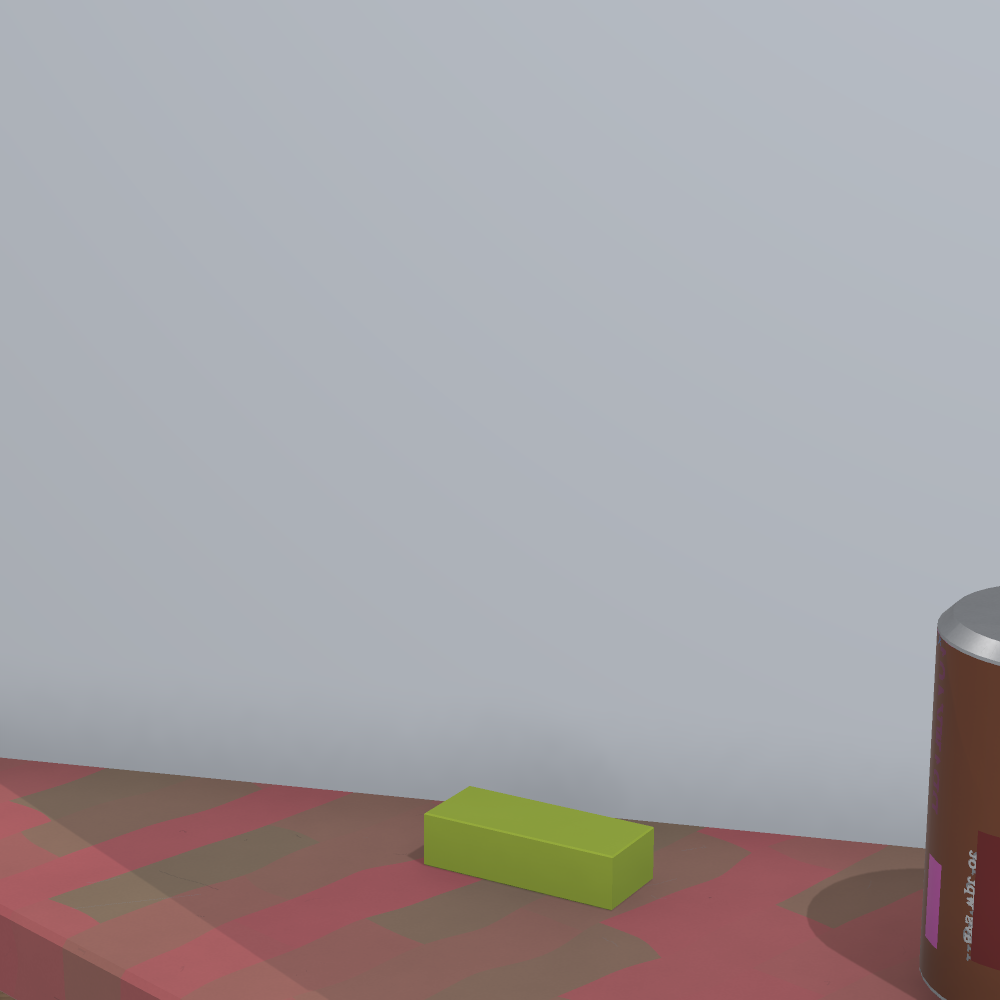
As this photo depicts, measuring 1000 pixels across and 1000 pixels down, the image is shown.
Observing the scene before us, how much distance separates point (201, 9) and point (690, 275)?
0.585 feet

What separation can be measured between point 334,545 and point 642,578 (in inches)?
4.12

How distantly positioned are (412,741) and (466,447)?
4.14 inches

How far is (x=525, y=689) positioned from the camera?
2.572ft

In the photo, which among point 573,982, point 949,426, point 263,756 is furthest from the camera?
point 263,756

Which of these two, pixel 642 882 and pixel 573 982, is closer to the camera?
pixel 573 982

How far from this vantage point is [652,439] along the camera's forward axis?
0.75 meters

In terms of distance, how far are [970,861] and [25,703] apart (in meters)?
0.35

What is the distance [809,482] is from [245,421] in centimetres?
18.8

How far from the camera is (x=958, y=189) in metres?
0.71

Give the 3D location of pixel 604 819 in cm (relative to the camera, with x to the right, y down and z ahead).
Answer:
(3.3, 10.0, 73.9)

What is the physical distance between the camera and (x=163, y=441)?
79.4cm

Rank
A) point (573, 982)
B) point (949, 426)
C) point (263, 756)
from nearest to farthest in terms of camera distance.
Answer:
point (573, 982) < point (949, 426) < point (263, 756)

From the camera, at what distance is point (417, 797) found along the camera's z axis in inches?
31.63

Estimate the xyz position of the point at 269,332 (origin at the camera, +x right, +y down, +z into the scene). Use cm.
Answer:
(-7.6, -5.5, 77.5)

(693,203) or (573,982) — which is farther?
(693,203)

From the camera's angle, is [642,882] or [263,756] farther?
[263,756]

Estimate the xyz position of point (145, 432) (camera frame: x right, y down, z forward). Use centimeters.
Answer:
(-12.0, -2.3, 79.5)

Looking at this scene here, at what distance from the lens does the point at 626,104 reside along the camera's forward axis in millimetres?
728

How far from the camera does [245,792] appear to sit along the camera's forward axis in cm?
80.8

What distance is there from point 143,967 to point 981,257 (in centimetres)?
32.6

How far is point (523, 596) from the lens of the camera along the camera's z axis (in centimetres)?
77.6

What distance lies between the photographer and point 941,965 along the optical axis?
2.132ft
